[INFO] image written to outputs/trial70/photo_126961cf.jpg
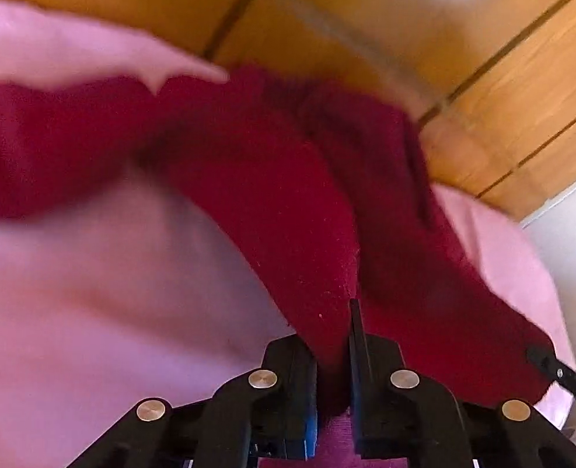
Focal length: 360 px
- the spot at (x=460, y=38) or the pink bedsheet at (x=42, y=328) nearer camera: pink bedsheet at (x=42, y=328)
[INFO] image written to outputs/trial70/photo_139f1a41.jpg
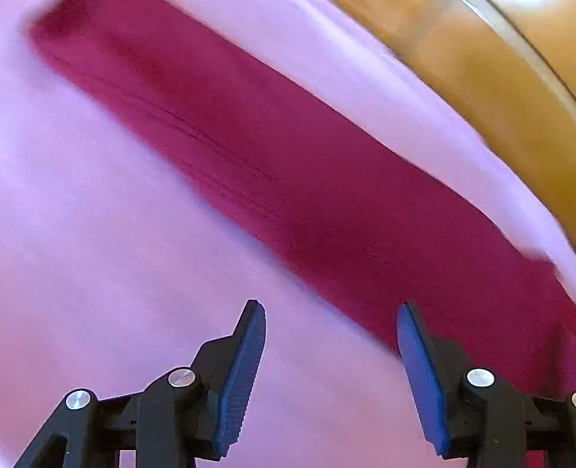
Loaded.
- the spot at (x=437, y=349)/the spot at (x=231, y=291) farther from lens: spot at (x=231, y=291)
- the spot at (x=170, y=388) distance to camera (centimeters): 7.1
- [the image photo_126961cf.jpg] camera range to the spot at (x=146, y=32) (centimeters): 38.5
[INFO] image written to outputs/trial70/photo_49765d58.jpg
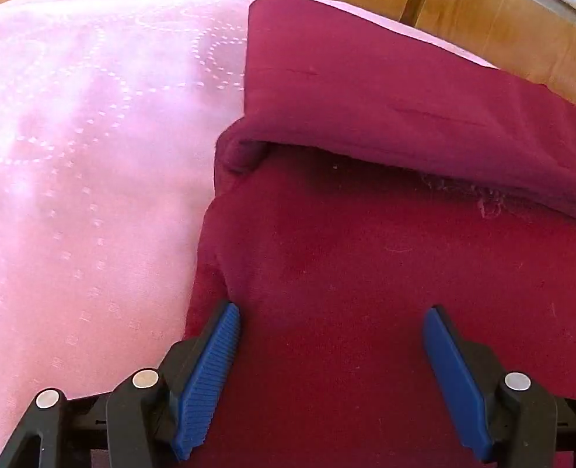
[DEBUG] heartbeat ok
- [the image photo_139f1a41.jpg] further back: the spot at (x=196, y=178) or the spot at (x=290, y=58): spot at (x=290, y=58)
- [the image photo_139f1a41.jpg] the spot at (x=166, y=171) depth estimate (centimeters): 17.2
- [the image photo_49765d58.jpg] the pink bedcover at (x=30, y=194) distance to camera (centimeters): 13.7
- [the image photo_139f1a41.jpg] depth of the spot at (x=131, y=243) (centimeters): 14.6
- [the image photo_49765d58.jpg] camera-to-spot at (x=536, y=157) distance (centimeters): 15.5
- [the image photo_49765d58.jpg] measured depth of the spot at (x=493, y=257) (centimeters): 14.5
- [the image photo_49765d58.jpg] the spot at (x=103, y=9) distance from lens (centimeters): 28.5
